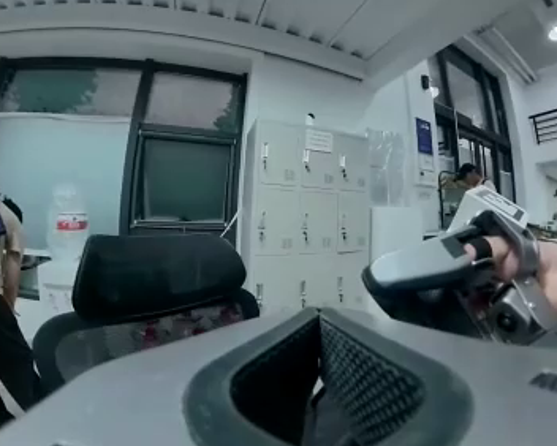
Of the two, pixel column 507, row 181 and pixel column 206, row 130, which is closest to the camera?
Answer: pixel column 206, row 130
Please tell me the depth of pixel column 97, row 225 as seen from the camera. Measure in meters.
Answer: 1.83
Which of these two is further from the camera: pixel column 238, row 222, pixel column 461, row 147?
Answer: pixel column 461, row 147
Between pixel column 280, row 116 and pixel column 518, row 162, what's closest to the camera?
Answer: pixel column 280, row 116
